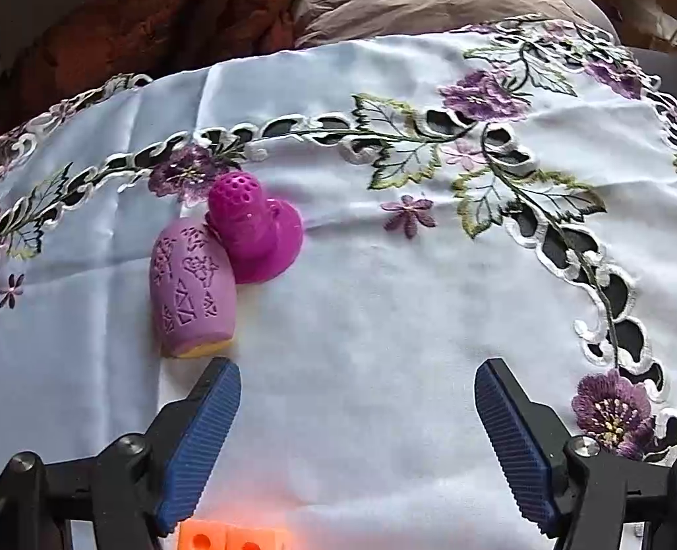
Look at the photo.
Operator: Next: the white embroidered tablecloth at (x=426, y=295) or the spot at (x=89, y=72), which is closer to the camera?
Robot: Should be the white embroidered tablecloth at (x=426, y=295).
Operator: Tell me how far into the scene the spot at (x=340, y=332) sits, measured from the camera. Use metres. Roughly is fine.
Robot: Somewhere near 0.18 metres.
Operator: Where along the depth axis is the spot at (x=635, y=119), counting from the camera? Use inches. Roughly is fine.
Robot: Somewhere near 9 inches.
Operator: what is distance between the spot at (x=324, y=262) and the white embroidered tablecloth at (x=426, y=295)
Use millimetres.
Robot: ~54 millimetres
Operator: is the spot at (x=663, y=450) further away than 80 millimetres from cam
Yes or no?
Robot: Yes.
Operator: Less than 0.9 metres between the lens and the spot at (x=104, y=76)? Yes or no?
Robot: Yes.
